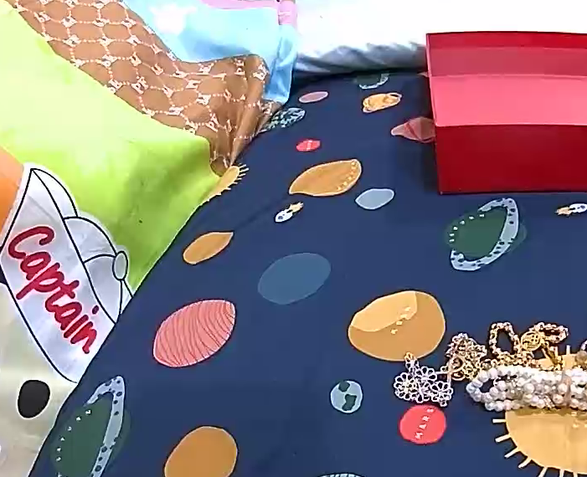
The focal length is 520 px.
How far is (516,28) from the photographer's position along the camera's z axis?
1.660 ft

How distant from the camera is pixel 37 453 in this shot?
9.21 inches

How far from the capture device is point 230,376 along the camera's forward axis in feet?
0.78

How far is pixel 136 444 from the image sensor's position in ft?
0.71

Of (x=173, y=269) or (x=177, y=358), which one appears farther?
(x=173, y=269)

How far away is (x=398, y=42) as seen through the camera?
0.51 meters

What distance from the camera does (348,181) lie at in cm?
35.7

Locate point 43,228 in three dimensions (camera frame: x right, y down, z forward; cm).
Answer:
(-14.3, -1.2, 27.2)

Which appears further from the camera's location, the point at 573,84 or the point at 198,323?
the point at 573,84

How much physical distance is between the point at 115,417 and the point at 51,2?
14.50 inches

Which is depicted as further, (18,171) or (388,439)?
(18,171)

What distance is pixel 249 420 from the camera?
0.21 meters

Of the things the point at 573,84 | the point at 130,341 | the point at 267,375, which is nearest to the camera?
the point at 267,375

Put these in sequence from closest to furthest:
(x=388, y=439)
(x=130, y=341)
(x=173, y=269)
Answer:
(x=388, y=439)
(x=130, y=341)
(x=173, y=269)

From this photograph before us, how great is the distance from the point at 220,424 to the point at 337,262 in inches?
4.49

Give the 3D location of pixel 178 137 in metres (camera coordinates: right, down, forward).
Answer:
(-0.089, -0.080, 0.389)

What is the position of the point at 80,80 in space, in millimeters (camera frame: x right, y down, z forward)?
(-165, -128, 364)

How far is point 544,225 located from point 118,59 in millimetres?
356

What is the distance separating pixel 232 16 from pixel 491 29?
0.28m

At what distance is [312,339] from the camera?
0.24 m

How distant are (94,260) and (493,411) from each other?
0.24 m

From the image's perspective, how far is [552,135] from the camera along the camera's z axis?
0.898ft

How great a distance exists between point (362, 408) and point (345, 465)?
2.7 cm
